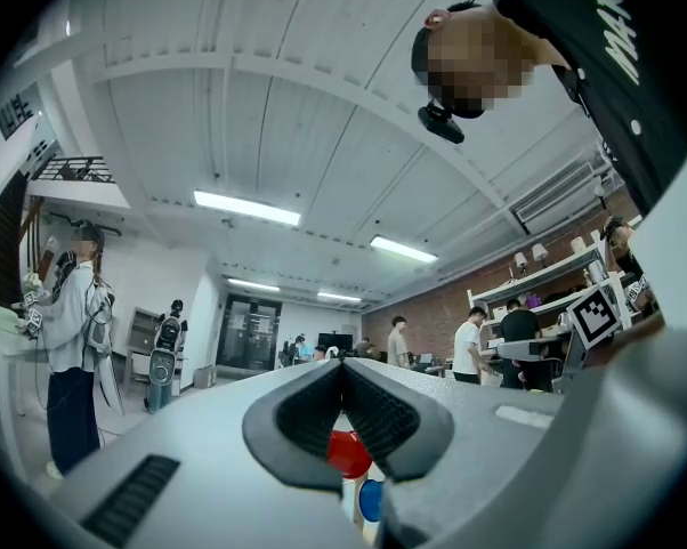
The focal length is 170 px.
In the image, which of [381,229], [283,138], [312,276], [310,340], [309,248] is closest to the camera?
[283,138]

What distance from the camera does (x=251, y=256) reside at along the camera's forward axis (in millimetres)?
3469

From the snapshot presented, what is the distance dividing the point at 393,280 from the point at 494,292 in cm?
255.3

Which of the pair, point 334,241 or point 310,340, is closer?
point 334,241

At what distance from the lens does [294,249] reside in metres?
3.232

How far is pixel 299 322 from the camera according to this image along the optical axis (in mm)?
5400

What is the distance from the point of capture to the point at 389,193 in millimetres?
1978

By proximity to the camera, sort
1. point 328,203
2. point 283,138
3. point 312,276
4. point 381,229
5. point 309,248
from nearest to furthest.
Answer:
1. point 283,138
2. point 328,203
3. point 381,229
4. point 309,248
5. point 312,276

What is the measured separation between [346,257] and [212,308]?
12.049 ft

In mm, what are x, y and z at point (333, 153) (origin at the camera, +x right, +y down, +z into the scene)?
(-100, -1233, 1536)

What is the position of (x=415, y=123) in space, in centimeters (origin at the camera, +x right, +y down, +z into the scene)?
(62.7, -130.3, 113.5)

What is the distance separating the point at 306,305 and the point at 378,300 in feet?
7.874

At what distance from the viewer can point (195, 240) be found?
2.849 metres

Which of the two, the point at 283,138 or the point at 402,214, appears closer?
the point at 283,138

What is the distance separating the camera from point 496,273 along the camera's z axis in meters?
2.605

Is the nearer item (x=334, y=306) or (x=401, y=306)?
(x=401, y=306)

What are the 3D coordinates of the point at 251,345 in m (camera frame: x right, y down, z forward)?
(-2.929, 2.273, 4.928)

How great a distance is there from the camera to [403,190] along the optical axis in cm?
191.3

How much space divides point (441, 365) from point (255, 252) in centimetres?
466.3

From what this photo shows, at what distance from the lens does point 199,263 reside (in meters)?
2.946

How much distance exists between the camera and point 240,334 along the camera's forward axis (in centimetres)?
488.0

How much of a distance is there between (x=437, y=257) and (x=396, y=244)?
834 millimetres

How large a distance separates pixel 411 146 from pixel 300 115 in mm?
1088
